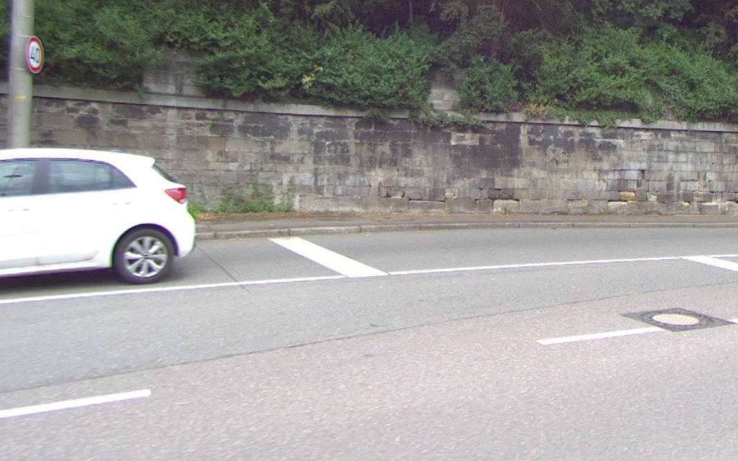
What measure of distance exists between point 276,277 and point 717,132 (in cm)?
1272

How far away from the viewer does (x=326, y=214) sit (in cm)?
1373

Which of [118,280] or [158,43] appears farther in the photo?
[158,43]

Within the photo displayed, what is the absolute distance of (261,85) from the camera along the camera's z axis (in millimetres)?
14472

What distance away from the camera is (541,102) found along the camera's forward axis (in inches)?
602

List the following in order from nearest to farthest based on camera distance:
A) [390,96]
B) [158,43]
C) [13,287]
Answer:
1. [13,287]
2. [158,43]
3. [390,96]

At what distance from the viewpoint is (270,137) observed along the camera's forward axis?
14.8 m

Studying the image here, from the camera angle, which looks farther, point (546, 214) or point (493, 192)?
point (493, 192)

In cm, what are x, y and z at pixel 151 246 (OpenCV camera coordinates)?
(-243, 16, 835)

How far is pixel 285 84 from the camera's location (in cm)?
1474

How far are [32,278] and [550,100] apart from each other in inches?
445

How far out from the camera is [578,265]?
9.20 meters

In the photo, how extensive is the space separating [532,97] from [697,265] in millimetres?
7266

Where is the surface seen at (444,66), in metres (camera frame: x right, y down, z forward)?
(1.63, -3.42, 14.90)

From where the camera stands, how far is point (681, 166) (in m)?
16.2

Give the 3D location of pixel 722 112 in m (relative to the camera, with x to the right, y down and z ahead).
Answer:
(8.80, -2.77, 16.28)

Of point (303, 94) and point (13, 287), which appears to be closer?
point (13, 287)

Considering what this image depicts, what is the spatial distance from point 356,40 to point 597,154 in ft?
20.1

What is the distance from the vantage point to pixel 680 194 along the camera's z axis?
53.2 ft

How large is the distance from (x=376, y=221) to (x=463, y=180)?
3.33 meters

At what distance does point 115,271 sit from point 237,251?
74.8 inches

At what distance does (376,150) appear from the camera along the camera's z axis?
15.2 metres

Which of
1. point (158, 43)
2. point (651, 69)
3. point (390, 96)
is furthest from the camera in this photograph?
point (651, 69)
